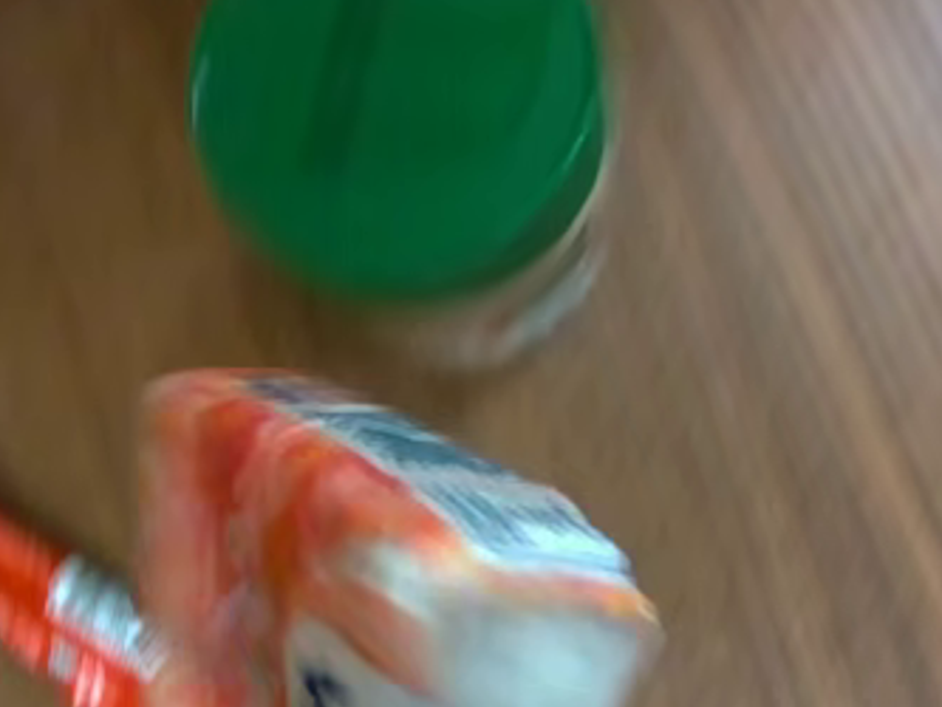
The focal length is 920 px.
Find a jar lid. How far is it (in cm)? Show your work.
Pixel: (394, 74)
Endpoints: (196, 134), (603, 134)
Size in the image = 603 - 196 = 407 px
Physical size: about 6.4 cm
Depth = focal length * physical size / size in the image = 920 * 6.4 / 407 = 14.5 cm
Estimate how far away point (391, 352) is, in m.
0.229
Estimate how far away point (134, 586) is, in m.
0.244
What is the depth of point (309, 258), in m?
0.144
